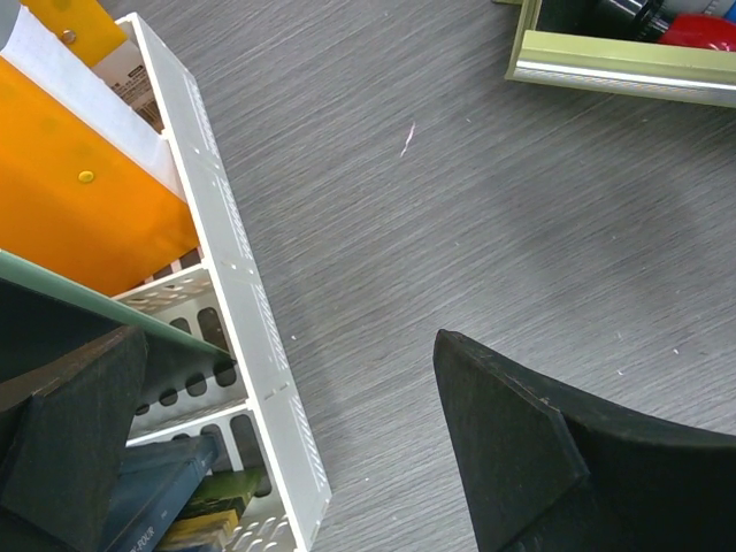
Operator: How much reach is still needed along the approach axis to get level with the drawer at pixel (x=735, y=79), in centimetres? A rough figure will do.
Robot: 14 centimetres
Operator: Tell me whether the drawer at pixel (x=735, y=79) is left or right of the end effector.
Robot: right
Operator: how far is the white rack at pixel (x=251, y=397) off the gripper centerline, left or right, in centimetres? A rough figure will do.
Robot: left by 2 centimetres
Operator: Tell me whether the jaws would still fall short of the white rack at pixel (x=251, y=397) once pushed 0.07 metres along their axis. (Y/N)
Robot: N
